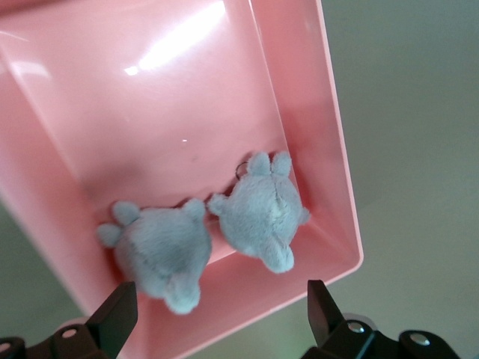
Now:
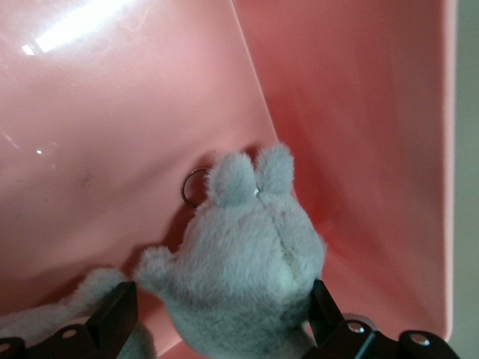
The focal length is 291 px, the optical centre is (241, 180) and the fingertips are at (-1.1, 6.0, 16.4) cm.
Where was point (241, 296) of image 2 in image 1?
[254, 212]
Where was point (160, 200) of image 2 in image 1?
[224, 173]
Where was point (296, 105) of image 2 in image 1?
[296, 135]
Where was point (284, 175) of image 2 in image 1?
[285, 166]
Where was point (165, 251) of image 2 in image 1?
[223, 195]
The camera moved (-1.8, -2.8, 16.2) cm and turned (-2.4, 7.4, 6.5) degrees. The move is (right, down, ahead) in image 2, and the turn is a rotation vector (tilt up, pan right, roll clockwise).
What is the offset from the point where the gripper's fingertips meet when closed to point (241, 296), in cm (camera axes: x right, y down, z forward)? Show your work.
Same point in image 1: (254, 212)
Lens distortion: small
With the camera's turn undone = (254, 212) rotated by (2.4, -7.4, -6.5) degrees = (219, 200)
Disparity in y = 200 - 296 = -96 px
Pixels from centre = 200 - 180 = 20 px
Depth = (focal length * move down - pixels from centre * move ahead) / disparity = (291 * (-2.8) - 20 * 16.2) / (-96) = (-814.8 - 324) / (-96) = -1138.8 / (-96) = 11.9 cm
Right of the camera = (x - centre x) * depth / focal length = (241 - 241) * 11.9 / 291 = 0.0 cm
Down from the camera = (y - centre y) * depth / focal length = (296 - 180) * 11.9 / 291 = 4.7 cm
Offset = (right, down, depth) - fingertips = (0.0, 4.7, 11.9) - (-1.1, 6.0, 16.4) = (1.1, -1.3, -4.5) cm
Between the fingers? maybe
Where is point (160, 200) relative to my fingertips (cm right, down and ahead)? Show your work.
Same point in image 1: (224, 173)
Lens distortion: small
With the camera's turn undone = (224, 173) rotated by (2.4, -7.4, -6.5) degrees = (184, 165)
Disparity in y = 165 - 200 = -35 px
Pixels from centre = 165 - 180 = -15 px
Depth = (focal length * move down - pixels from centre * move ahead) / disparity = (291 * (-2.8) - (-15) * 16.2) / (-35) = (-814.8 - (-243)) / (-35) = -571.8 / (-35) = 16.3 cm
Right of the camera = (x - centre x) * depth / focal length = (160 - 241) * 16.3 / 291 = -4.5 cm
Down from the camera = (y - centre y) * depth / focal length = (200 - 180) * 16.3 / 291 = 1.1 cm
Offset = (right, down, depth) - fingertips = (-4.5, 1.1, 16.3) - (-1.1, 6.0, 16.4) = (-3.4, -4.9, -0.1) cm
Between the fingers? no
